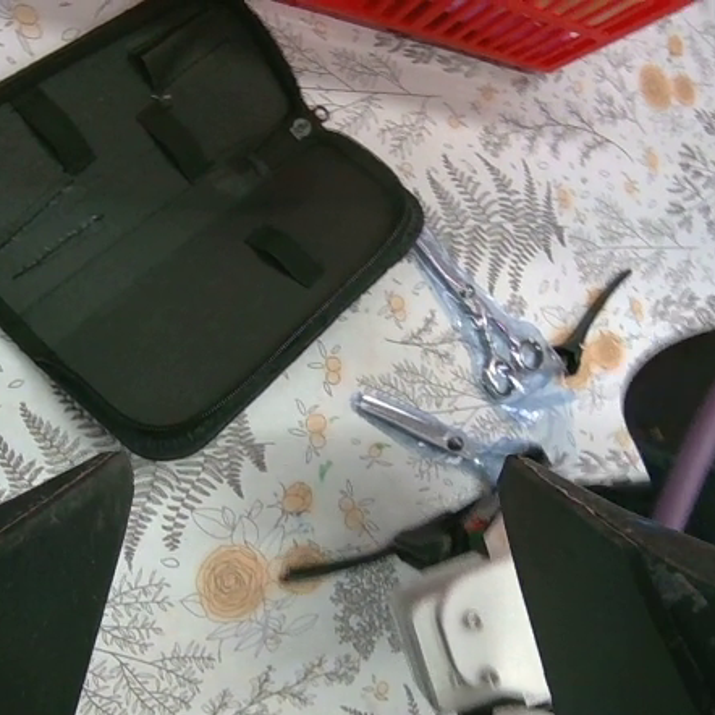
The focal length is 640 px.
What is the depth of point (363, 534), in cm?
37.5
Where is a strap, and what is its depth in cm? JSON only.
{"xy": [49, 122], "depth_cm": 29.9}
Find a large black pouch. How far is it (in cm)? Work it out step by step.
Location: (146, 206)
Edge pixels: (31, 68), (299, 353)
Apparent size = sqrt((299 - 31)**2 + (353 - 68)**2) = 391 px
Actual size ~ 18.5 cm
Depth = focal length * actual size / apparent size = 640 * 18.5 / 391 = 30.3 cm
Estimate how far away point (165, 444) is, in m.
0.287
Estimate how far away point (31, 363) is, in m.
0.302
